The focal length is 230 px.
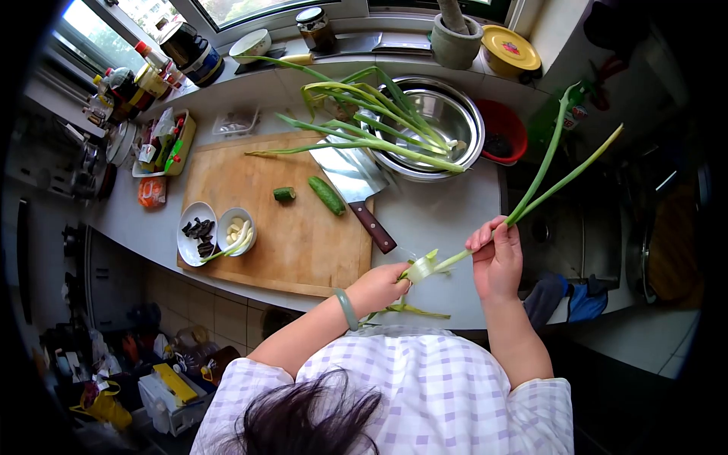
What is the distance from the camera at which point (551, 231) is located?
638mm

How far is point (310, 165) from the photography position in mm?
531

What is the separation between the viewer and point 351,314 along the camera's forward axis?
12.81 inches

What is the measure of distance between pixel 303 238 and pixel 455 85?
510 mm

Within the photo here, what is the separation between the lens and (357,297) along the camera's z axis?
0.333 metres

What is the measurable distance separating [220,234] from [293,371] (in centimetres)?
37.2

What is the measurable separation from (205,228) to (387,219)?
47.7cm

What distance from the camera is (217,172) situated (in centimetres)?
58.1

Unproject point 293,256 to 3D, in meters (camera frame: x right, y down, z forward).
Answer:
(-0.144, 0.085, 0.507)

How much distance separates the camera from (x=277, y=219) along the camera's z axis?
52.9 centimetres

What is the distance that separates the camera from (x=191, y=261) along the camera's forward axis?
51.5cm

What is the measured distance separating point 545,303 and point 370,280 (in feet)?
1.492

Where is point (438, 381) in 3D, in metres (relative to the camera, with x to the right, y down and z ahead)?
(0.093, 0.186, 0.208)

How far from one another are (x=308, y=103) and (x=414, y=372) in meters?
0.559

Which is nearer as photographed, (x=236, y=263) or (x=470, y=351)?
(x=470, y=351)

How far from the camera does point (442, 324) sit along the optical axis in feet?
1.502

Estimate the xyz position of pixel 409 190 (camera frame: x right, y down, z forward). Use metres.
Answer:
(0.119, -0.063, 0.523)

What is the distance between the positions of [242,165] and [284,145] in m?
0.134

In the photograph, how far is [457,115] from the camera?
451 mm
